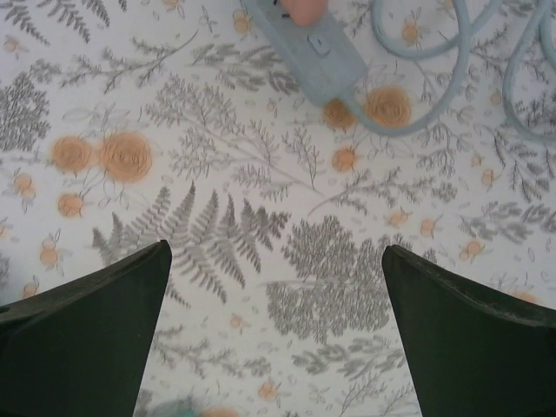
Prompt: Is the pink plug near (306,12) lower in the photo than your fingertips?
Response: no

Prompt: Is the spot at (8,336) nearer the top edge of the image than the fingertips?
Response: no

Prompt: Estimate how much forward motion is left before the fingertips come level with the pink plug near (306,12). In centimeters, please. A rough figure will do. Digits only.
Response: 18

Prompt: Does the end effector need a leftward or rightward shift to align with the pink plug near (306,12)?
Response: right

